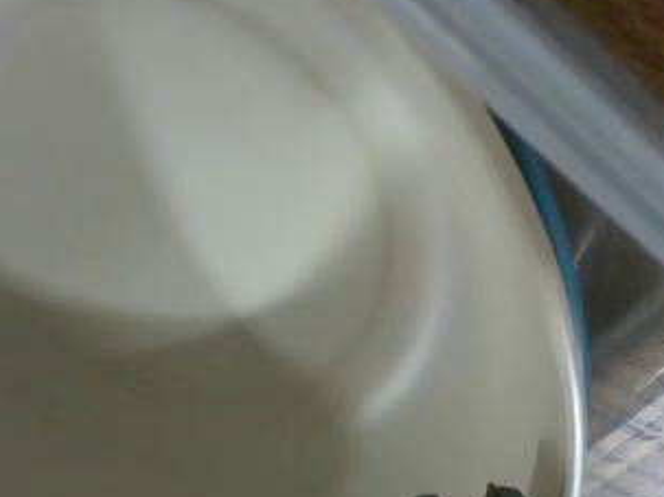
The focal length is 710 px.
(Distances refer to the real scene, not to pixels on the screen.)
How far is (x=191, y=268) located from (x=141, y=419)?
0.047 metres

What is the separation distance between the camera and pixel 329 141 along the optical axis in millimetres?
165

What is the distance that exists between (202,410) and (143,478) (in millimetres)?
24

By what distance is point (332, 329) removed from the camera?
188mm

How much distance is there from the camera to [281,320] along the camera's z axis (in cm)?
19.3

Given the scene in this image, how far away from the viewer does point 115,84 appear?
0.178 meters

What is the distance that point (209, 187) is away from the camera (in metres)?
0.183

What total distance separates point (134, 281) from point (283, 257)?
46 mm

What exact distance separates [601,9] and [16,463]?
0.186 m

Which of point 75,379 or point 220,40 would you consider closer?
point 220,40

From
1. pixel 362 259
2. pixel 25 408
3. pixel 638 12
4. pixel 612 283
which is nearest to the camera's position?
pixel 638 12

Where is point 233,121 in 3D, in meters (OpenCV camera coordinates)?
(-0.022, -0.029, 0.172)

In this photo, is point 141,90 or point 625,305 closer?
point 625,305

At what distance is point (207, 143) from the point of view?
0.177 meters

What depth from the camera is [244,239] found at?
0.186 meters

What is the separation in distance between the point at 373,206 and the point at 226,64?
45mm

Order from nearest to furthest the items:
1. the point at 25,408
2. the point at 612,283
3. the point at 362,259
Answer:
1. the point at 612,283
2. the point at 362,259
3. the point at 25,408

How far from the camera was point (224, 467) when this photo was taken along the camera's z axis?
0.200 meters

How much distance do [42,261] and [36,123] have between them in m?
0.039

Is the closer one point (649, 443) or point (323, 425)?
point (649, 443)

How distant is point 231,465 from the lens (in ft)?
0.655

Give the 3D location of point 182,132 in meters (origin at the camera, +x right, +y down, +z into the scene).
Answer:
(-0.035, -0.028, 0.178)

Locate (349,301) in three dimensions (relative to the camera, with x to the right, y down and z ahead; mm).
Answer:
(5, 13, 182)
